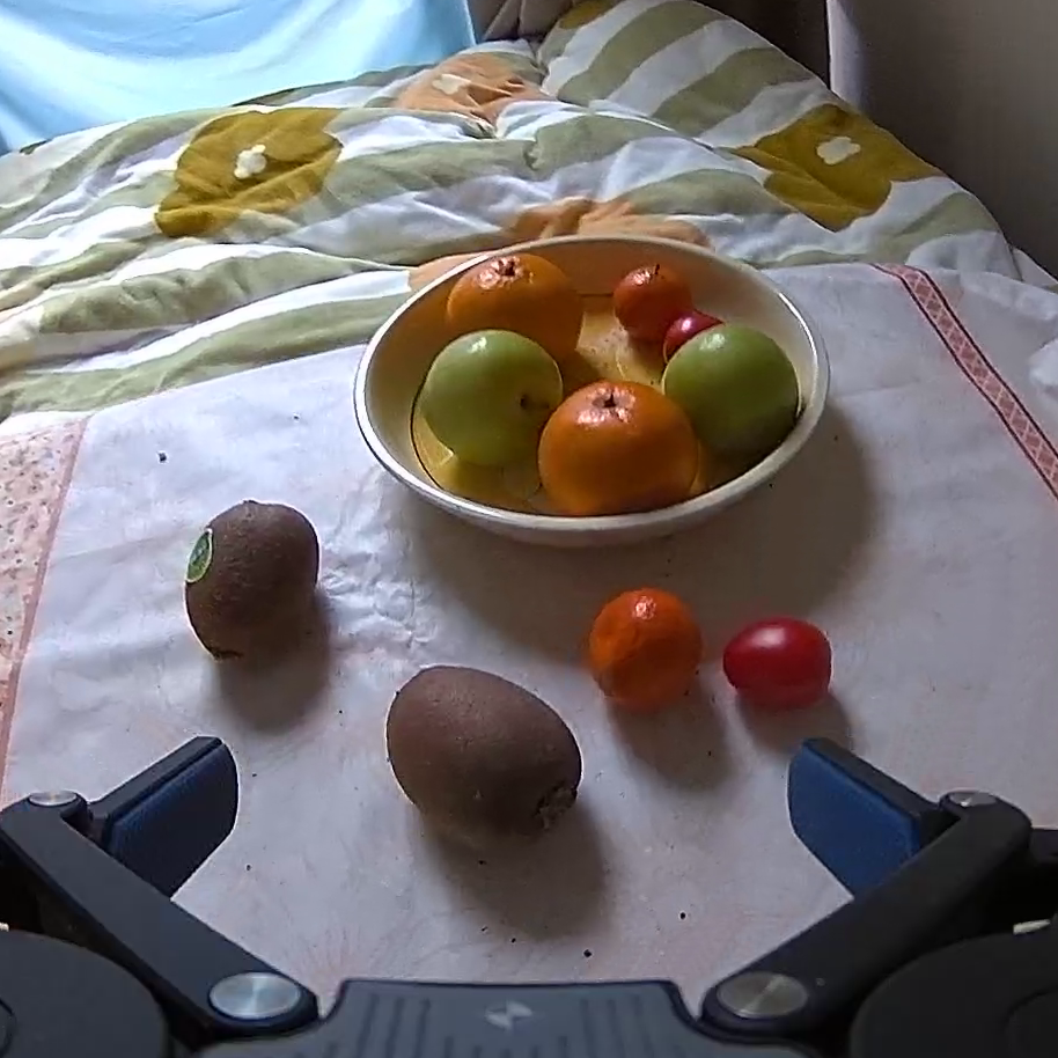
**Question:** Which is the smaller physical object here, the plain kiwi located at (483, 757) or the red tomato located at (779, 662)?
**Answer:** the red tomato

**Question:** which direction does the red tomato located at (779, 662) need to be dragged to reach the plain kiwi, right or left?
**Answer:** left

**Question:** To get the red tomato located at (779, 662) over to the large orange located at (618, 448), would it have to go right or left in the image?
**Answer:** left

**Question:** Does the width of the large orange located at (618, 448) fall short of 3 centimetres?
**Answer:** nope

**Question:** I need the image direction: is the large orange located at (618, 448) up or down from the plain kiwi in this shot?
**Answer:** up

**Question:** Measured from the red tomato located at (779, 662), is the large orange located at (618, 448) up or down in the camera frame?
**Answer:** up

